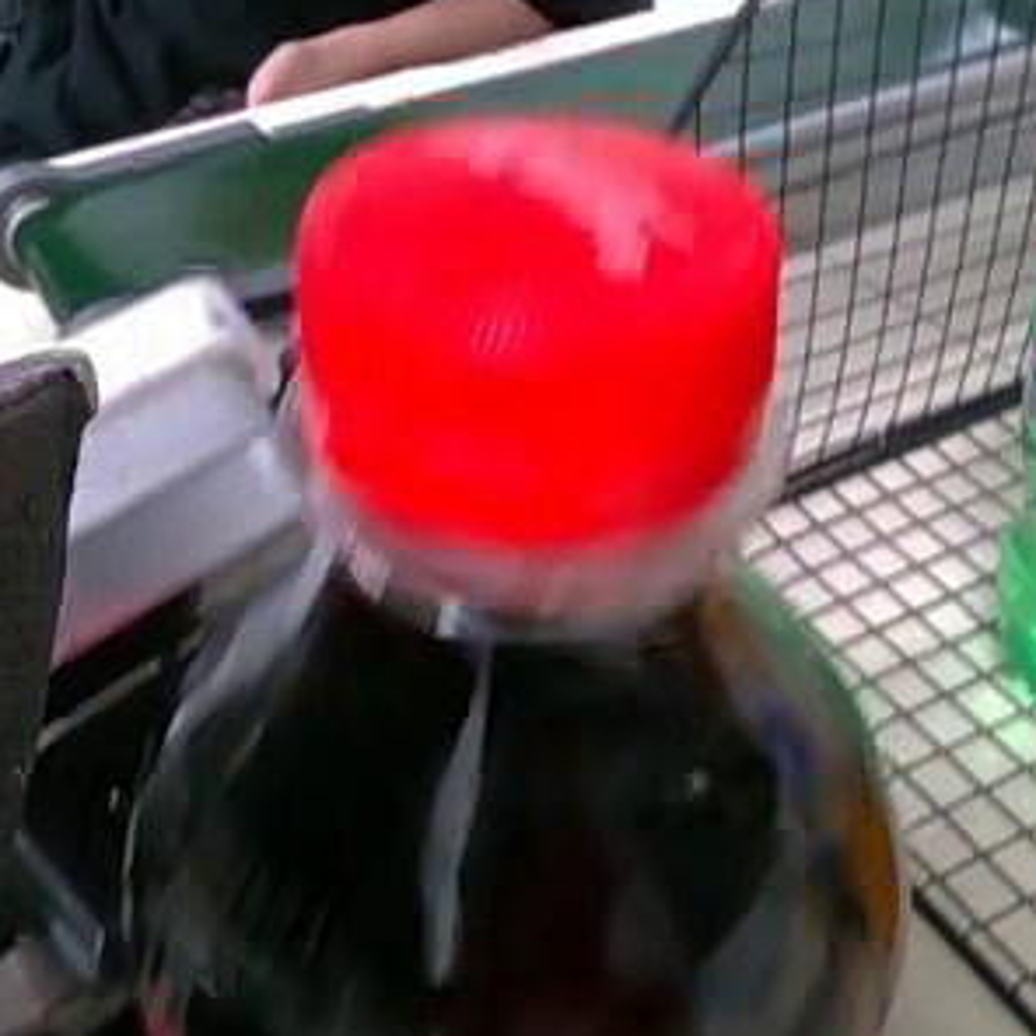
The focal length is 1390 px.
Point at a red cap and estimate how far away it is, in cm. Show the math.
Position in the image: (533, 299)
Edges: (302, 334), (775, 334)
Apparent size = 775 - 302 = 473 px
Actual size ≈ 2.7 cm
Distance = focal length · actual size / apparent size = 1390 · 2.7 / 473 = 7.9 cm
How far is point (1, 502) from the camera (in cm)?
8.3
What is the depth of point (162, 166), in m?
0.431
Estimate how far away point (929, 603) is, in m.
0.338
